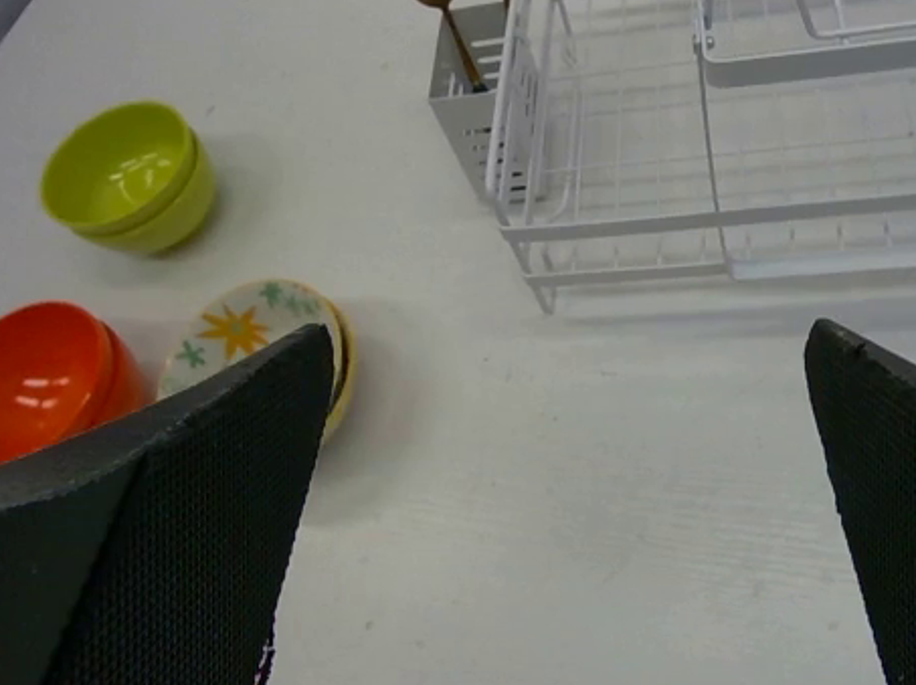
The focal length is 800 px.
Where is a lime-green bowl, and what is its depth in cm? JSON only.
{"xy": [185, 213], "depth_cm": 58.0}
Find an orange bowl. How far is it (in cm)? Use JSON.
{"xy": [27, 384], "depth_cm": 53.0}
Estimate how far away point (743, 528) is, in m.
0.428
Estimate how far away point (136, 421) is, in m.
0.096
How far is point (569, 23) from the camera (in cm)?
64.6
